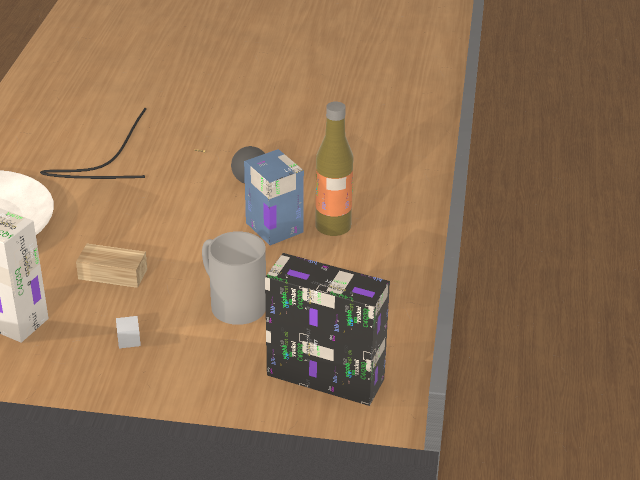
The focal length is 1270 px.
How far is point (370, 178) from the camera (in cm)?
224.2
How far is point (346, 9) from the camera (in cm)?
276.6
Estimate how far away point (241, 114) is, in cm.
241.0
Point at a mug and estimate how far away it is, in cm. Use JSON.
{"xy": [236, 282], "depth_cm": 187.3}
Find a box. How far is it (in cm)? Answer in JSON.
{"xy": [326, 328], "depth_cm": 173.2}
